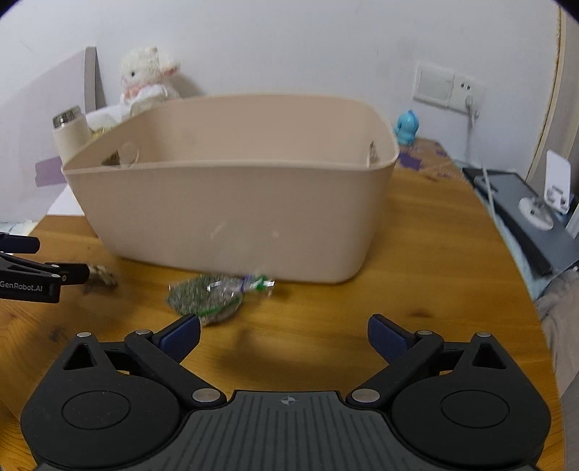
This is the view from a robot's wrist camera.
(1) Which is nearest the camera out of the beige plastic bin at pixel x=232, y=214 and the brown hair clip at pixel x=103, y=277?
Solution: The beige plastic bin
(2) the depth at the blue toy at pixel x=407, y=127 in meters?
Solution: 0.453 metres
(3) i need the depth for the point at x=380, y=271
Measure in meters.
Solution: 0.246 metres
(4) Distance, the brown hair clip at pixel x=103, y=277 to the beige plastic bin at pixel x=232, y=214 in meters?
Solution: 0.167 metres
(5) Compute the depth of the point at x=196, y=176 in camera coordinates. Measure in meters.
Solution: 0.151 metres
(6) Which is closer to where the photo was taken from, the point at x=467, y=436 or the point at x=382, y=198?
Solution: The point at x=467, y=436
